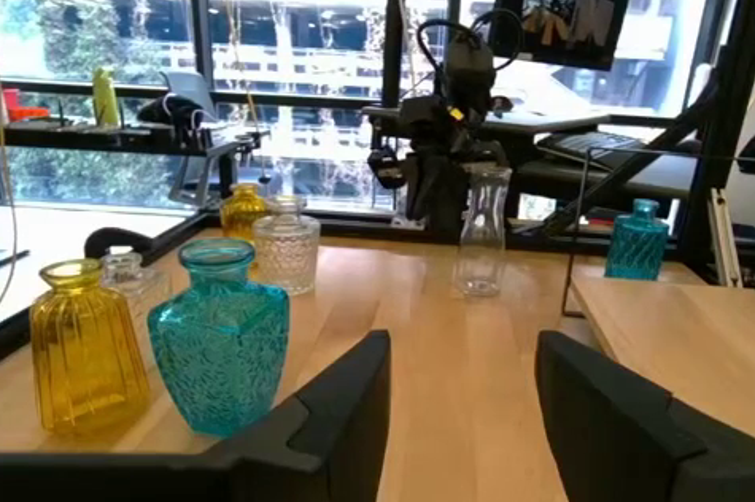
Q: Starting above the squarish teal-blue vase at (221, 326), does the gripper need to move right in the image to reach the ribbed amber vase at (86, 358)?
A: No.
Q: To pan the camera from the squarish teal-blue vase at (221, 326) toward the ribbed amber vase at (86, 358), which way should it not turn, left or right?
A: Right.
